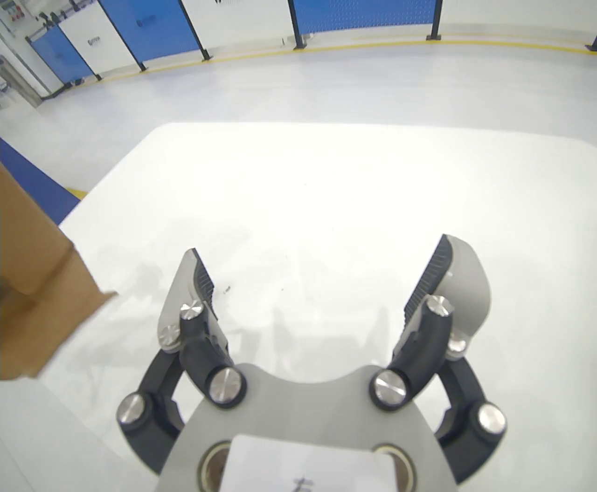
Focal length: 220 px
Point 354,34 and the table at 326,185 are 306.9 centimeters apart.
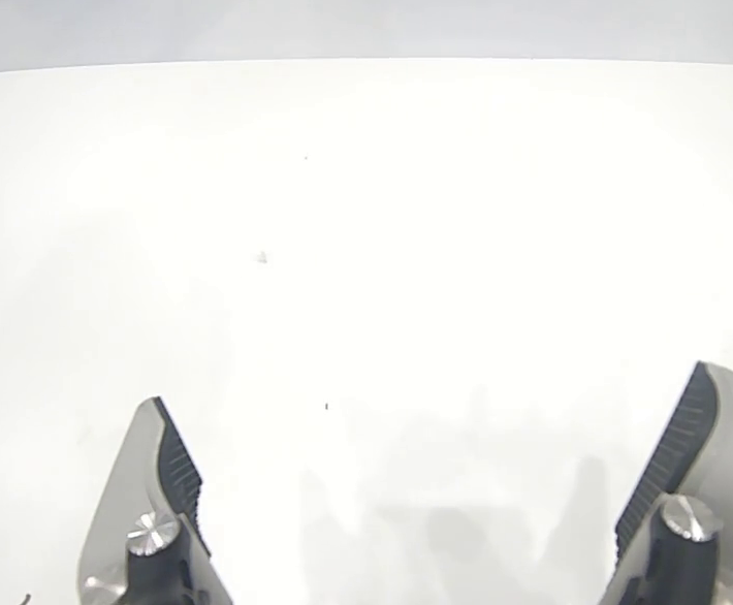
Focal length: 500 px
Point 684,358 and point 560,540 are 10.0 centimeters apart.
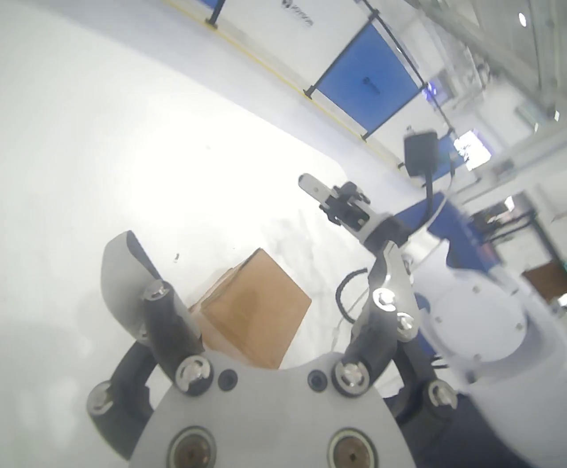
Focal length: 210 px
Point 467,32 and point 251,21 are 444.6 centimeters apart.
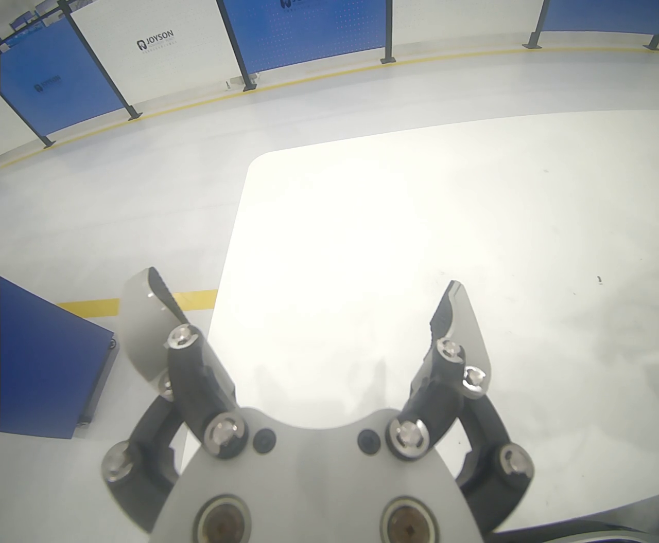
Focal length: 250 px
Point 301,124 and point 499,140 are 190.8 centimeters apart.
